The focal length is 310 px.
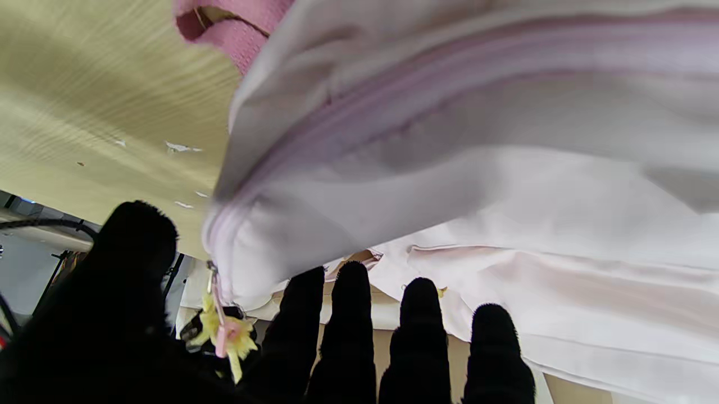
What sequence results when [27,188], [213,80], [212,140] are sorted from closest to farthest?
[213,80]
[212,140]
[27,188]

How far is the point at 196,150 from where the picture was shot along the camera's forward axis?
274 millimetres

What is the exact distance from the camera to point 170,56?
172 mm

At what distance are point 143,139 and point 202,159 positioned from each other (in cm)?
5.2

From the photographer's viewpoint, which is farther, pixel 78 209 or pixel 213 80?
pixel 78 209

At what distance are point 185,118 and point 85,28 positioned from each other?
7.5 cm

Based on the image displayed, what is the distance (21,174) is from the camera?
1.535ft

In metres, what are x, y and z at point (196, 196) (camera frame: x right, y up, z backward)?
(-0.196, 0.014, -0.398)

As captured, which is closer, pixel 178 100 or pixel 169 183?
pixel 178 100

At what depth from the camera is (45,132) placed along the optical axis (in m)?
0.30

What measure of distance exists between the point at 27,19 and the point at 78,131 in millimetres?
145

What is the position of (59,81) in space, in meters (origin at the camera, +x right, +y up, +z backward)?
(-0.206, 0.091, -0.216)

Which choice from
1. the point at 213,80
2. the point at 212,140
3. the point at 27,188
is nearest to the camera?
the point at 213,80

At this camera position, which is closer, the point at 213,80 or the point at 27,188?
the point at 213,80

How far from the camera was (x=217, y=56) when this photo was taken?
165mm

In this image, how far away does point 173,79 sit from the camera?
19.0 cm

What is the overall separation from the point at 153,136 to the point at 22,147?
0.23 m

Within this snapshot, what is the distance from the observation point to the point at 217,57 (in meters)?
0.17

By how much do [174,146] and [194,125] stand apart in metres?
0.06

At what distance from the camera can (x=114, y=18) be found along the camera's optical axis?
0.505 feet

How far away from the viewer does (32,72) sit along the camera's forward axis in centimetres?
21.1

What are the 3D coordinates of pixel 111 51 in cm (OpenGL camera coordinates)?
(-13.9, 9.1, -17.8)

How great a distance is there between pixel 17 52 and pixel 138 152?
0.12 m
